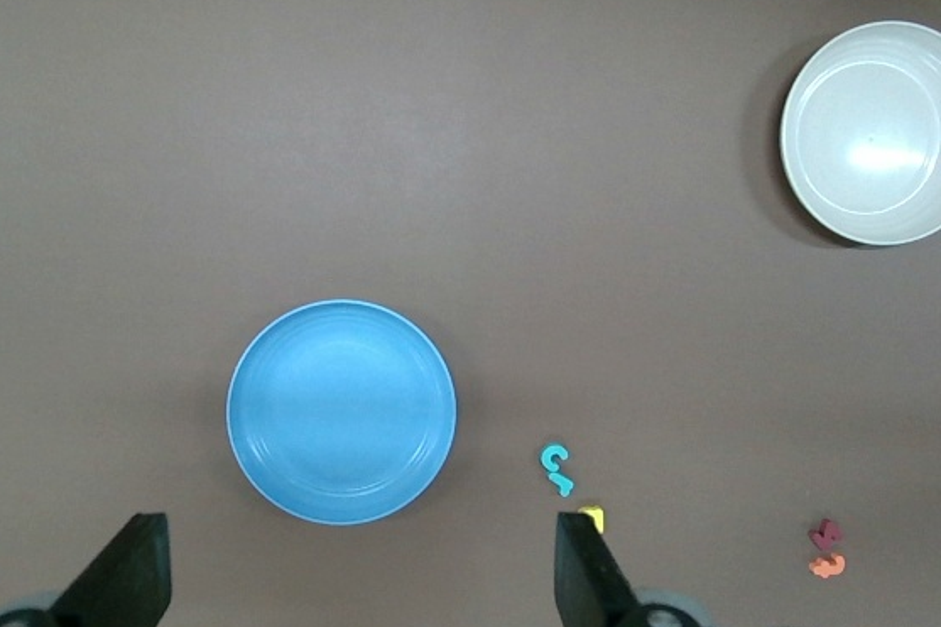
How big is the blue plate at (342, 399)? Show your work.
True size ≈ 19.9 cm
Edge pixels: (228, 413), (455, 413)
Size in pixels = 455 - 228 = 227 px
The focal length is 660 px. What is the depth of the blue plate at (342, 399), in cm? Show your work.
Distance from the camera = focal length × true size / size in pixels = 660 × 19.9 / 227 = 57.9 cm
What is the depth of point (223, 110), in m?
0.574
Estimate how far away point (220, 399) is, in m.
0.589
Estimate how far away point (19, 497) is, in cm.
58.6
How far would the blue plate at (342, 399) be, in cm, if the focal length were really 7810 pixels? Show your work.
Distance from the camera = focal length × true size / size in pixels = 7810 × 19.9 / 227 = 684.7 cm
